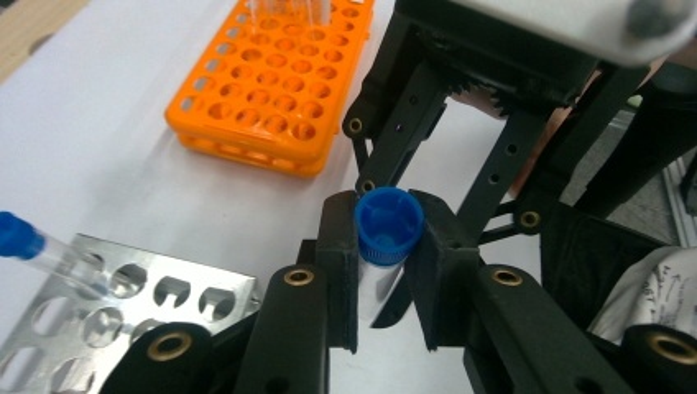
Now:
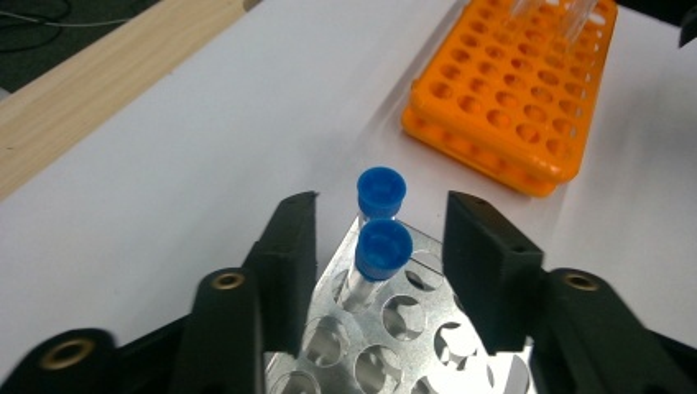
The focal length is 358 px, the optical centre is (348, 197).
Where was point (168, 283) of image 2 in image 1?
out of view
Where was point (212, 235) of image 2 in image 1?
out of view
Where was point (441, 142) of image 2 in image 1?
[214, 149]
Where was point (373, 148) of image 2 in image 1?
[161, 169]
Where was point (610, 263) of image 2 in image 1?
hidden
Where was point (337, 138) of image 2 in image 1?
[124, 168]
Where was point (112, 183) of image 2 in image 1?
out of view
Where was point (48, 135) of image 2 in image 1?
out of view
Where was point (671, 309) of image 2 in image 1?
hidden
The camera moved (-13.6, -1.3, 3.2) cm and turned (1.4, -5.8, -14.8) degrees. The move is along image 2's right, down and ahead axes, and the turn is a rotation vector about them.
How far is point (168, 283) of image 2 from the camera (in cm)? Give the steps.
Same point in image 1: out of view, so can't triangulate
Estimated depth ≈ 21.3 cm
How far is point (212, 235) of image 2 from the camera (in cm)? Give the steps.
Same point in image 1: out of view, so can't triangulate
Estimated depth ≈ 23.1 cm
